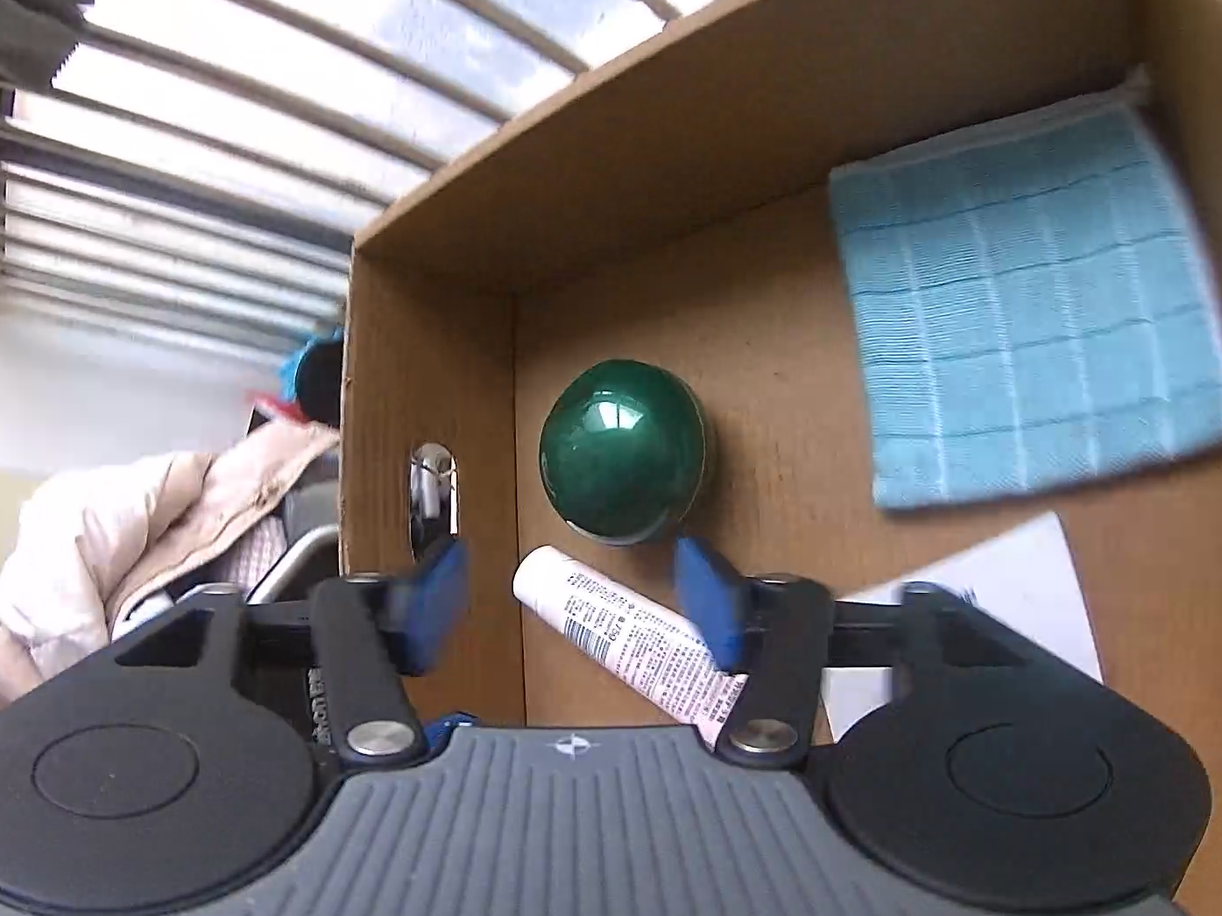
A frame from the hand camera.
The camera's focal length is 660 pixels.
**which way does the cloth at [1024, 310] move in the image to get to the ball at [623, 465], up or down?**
down

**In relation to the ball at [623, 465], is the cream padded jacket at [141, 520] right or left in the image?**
left

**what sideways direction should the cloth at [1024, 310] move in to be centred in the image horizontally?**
left

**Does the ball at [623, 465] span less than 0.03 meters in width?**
no

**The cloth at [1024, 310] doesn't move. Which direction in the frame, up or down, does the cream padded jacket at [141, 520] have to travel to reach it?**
up

